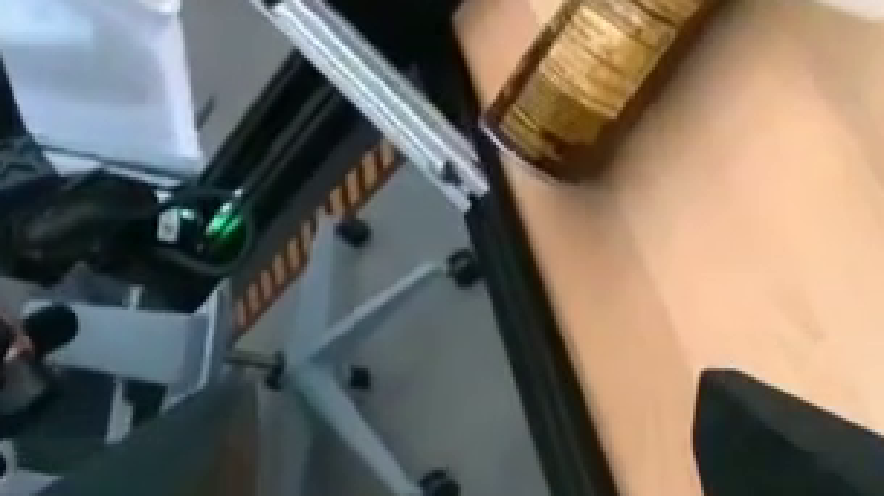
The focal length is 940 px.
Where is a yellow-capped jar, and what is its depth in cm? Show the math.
Pixel: (604, 56)
Opposite edges: (566, 1), (670, 70)
Size in the image = sqrt((670 - 566)^2 + (70 - 1)^2) = 125 px
Physical size: about 4.5 cm
Depth = focal length * physical size / size in the image = 940 * 4.5 / 125 = 33.8 cm
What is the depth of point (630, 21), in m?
0.327
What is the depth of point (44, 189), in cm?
56.4
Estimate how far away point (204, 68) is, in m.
2.861
